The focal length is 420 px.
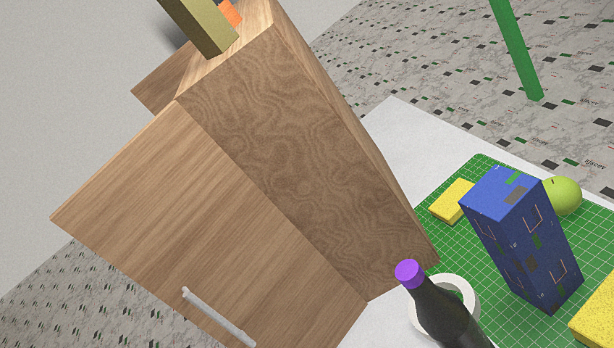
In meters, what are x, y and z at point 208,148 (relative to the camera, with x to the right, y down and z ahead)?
(-0.133, -0.034, 0.567)

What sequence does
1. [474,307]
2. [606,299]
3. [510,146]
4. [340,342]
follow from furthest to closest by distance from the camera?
[510,146], [340,342], [474,307], [606,299]

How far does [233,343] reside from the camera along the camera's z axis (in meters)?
0.634

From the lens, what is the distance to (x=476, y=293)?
658 millimetres

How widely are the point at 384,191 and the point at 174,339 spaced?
7.087 ft

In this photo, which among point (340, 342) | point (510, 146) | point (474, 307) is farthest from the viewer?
point (510, 146)

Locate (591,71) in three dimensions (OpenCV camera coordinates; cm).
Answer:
(132.8, -47.8, 194.7)

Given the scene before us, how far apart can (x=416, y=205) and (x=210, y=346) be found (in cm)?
169.6

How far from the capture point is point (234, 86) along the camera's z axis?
0.540 m

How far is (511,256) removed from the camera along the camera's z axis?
524 mm

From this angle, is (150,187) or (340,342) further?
(340,342)

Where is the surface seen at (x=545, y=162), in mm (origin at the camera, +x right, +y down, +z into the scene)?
(993, -47, 1739)

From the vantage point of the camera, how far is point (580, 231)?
2.101ft

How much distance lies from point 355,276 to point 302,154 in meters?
0.270

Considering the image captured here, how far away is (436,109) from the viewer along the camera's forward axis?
2.470 metres

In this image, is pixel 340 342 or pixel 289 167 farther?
pixel 340 342

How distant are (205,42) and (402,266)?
38.6cm

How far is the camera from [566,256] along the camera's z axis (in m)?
0.550

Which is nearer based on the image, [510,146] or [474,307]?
[474,307]

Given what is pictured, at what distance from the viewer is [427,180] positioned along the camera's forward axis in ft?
3.019

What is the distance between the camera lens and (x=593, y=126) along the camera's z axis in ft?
5.661

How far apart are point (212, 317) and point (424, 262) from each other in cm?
38.3

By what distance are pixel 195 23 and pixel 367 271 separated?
488mm
